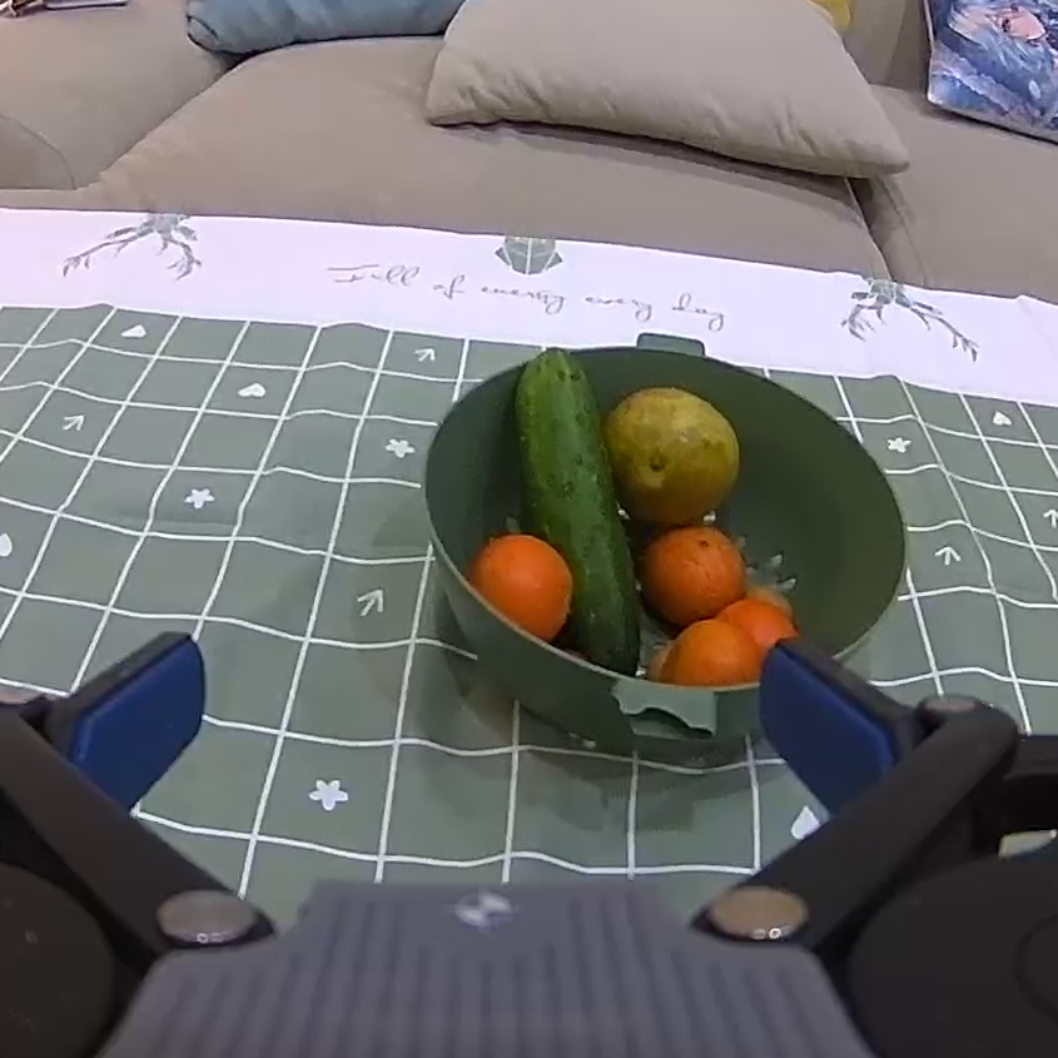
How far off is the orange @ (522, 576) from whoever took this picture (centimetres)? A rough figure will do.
About 34 cm.
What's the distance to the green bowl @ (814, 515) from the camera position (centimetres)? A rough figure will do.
41 cm or so.
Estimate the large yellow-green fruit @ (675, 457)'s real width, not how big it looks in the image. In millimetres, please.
Roughly 55 mm.
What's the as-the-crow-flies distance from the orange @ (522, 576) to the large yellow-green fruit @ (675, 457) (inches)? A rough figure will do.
Looks like 3 in.
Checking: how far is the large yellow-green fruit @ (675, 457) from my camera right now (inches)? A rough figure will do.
I'd estimate 15 in.
